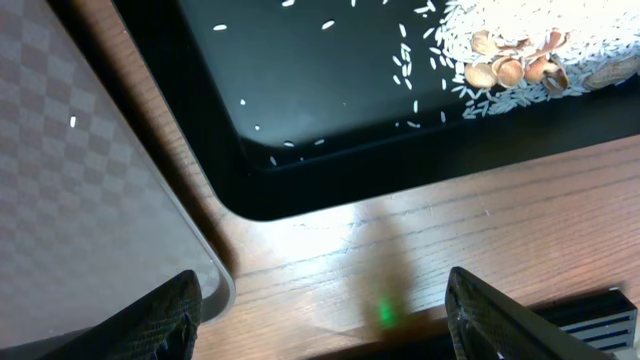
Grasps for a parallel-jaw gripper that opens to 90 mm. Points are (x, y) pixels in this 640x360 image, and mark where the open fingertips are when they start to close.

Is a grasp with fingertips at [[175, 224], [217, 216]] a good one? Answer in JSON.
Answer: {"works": true}

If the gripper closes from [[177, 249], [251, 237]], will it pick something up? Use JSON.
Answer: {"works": true}

